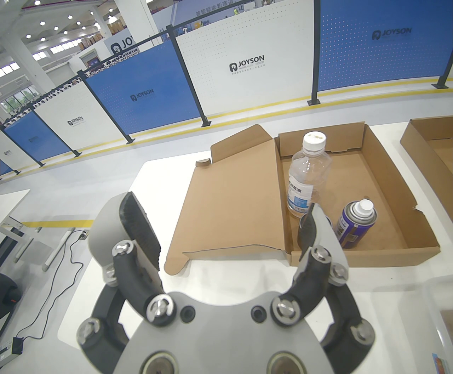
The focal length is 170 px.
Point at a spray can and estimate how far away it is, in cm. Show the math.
Pixel: (359, 216)
Endpoints: (342, 212), (366, 232)
Size in pixels = sqrt((366 - 342)^2 + (232 - 212)^2) = 31 px
Physical size ≈ 4.3 cm
Distance = focal length * physical size / size in pixels = 170 * 4.3 / 31 = 23.6 cm
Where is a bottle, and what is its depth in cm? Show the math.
Pixel: (310, 165)
Endpoints: (289, 169), (326, 179)
Size in pixels = sqrt((326 - 289)^2 + (179 - 169)^2) = 38 px
Physical size ≈ 5.9 cm
Distance = focal length * physical size / size in pixels = 170 * 5.9 / 38 = 26.4 cm
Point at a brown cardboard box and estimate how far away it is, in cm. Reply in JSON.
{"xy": [235, 210], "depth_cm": 37.3}
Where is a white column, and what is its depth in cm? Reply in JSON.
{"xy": [106, 33], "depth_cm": 258.6}
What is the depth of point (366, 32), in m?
1.483
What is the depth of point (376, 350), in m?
0.207
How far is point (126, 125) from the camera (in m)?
2.738
